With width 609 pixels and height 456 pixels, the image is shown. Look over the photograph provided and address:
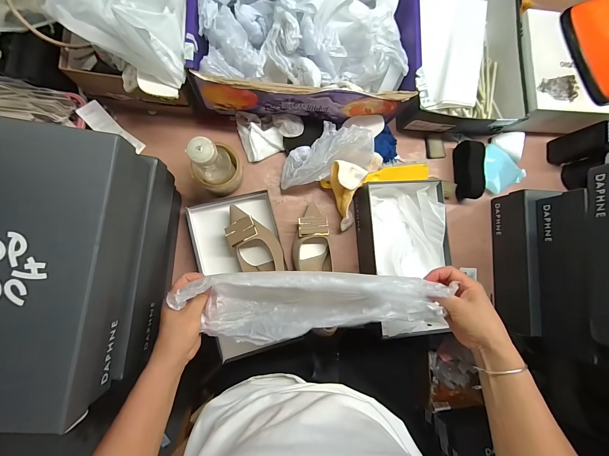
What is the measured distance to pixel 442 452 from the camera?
36.14 inches

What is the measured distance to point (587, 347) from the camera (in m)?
0.485

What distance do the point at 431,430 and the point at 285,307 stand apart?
992 mm

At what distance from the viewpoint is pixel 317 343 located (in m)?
0.486

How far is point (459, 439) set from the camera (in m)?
0.850

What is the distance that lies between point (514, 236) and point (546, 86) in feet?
1.033

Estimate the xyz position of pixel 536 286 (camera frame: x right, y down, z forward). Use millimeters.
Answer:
(462, 116, 565)

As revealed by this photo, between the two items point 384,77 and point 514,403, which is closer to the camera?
point 514,403

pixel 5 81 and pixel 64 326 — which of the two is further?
pixel 5 81

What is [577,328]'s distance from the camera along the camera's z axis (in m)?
0.493

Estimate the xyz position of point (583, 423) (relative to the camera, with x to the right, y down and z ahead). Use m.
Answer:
(0.807, 0.566, 0.821)

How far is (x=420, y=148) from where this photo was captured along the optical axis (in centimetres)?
66.1

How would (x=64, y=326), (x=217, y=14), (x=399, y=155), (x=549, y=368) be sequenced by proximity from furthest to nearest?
(x=549, y=368)
(x=399, y=155)
(x=217, y=14)
(x=64, y=326)

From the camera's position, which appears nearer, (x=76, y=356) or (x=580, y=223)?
(x=76, y=356)

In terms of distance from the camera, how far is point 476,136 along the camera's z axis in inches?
26.60

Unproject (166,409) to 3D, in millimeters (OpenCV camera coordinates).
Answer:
(-173, 228, 355)

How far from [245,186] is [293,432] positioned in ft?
1.447

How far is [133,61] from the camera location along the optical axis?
442mm

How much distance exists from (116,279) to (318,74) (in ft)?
1.482

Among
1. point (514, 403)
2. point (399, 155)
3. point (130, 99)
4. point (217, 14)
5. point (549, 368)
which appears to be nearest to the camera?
point (514, 403)

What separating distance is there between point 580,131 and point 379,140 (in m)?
0.454

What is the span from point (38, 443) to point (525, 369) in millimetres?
1610

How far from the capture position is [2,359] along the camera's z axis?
0.265 meters
